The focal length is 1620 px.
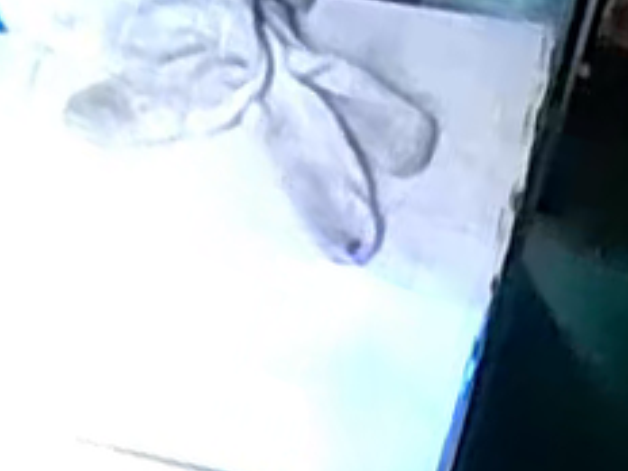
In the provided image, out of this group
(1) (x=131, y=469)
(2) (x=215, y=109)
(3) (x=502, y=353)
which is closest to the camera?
(1) (x=131, y=469)

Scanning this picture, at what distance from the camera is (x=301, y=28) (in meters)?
0.591

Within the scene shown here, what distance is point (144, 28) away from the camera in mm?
577

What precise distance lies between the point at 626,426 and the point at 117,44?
859mm

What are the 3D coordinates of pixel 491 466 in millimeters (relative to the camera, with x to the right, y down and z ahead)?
(148, 193, 1352)

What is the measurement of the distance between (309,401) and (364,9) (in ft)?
0.487

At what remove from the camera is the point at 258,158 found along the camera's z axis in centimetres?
56.9

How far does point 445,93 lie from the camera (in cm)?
57.7

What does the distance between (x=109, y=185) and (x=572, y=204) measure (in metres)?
0.793

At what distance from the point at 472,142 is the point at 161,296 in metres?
0.121

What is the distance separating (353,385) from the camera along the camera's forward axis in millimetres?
541

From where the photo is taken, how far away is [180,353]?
555 mm

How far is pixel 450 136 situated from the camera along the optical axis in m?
0.566

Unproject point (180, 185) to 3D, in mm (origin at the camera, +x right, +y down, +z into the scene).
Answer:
(-46, -17, 566)

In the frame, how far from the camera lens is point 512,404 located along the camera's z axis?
134.0 centimetres

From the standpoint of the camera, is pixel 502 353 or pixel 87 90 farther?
pixel 502 353

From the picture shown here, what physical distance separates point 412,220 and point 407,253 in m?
0.012

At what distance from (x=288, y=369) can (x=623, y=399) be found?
2.749 feet

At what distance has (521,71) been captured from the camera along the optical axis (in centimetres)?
58.7

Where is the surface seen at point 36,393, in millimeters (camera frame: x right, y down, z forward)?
(-94, 54, 556)

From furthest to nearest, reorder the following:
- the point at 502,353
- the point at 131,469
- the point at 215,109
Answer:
1. the point at 502,353
2. the point at 215,109
3. the point at 131,469

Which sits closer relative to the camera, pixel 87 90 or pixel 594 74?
pixel 87 90

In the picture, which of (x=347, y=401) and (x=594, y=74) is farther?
(x=594, y=74)
